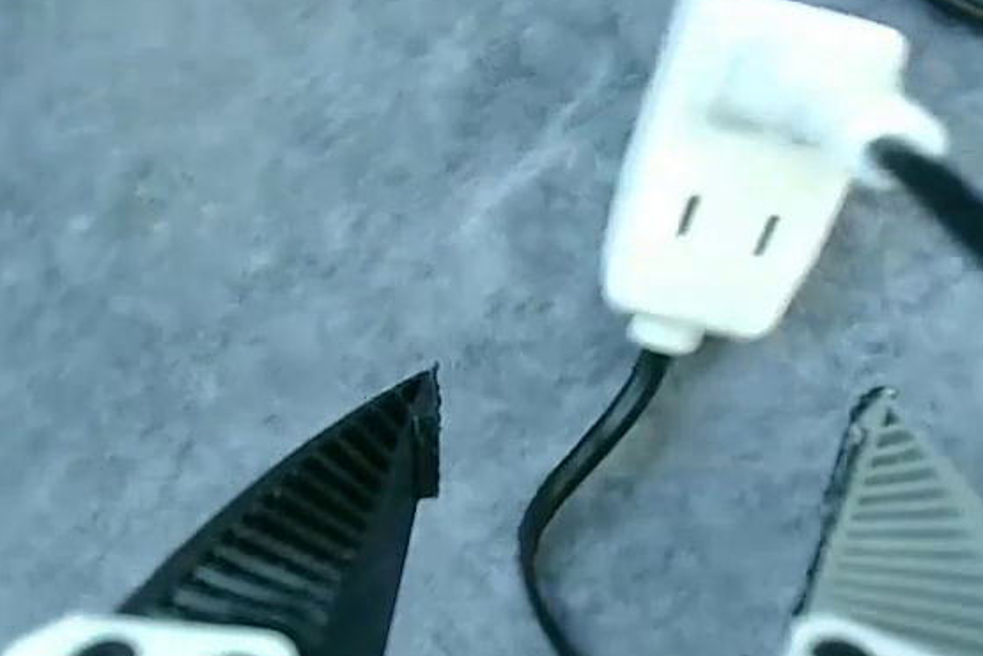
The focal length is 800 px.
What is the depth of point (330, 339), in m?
0.16
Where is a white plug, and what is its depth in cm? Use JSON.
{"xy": [773, 91], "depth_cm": 9.9}
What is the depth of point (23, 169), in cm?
15.2
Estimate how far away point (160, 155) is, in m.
0.15
